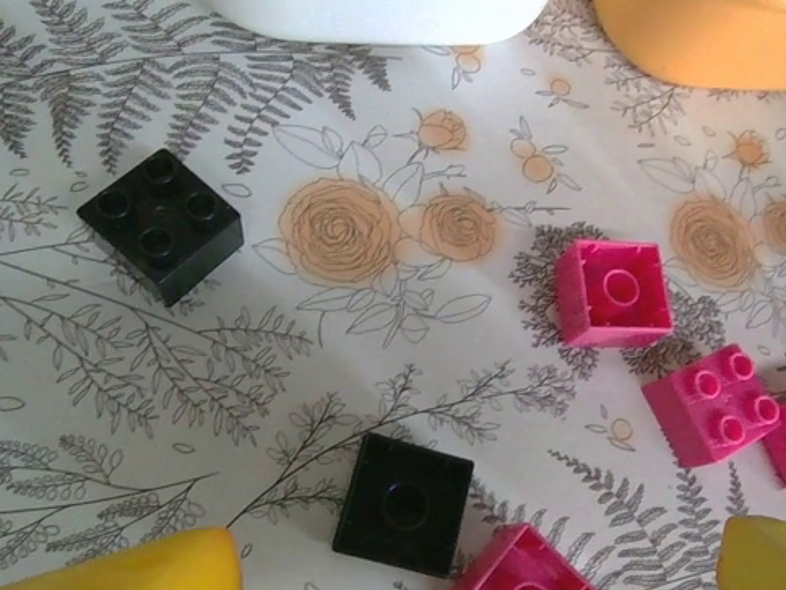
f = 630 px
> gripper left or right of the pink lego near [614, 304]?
left
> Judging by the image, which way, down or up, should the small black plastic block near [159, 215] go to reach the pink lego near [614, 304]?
down
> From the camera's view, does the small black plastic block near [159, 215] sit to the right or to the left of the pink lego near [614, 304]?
left
